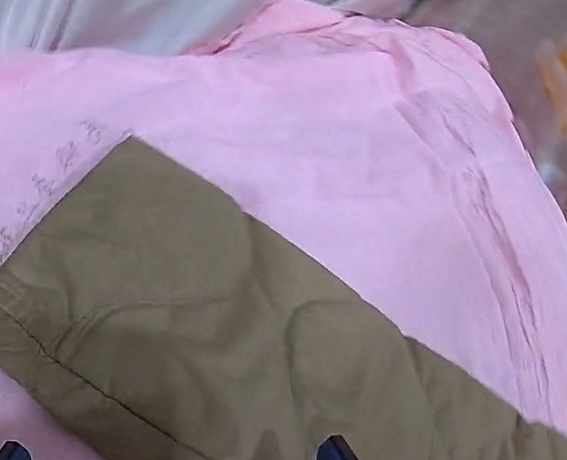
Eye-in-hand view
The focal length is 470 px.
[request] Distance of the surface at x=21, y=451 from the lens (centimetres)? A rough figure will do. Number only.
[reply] 9
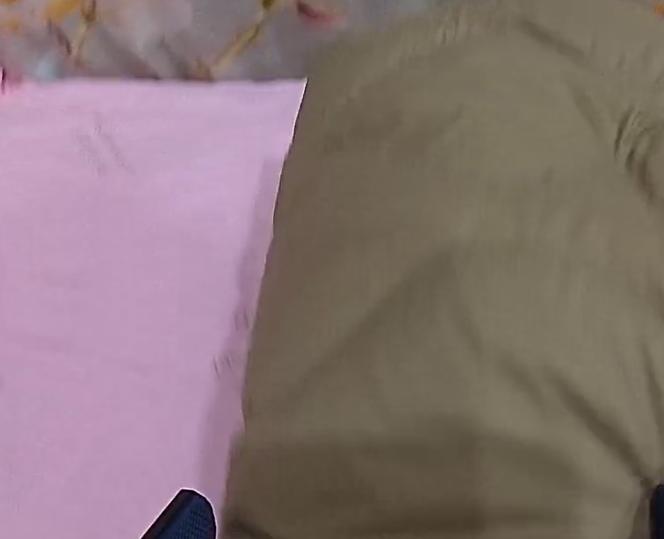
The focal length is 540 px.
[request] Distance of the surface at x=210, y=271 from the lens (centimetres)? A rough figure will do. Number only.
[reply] 25
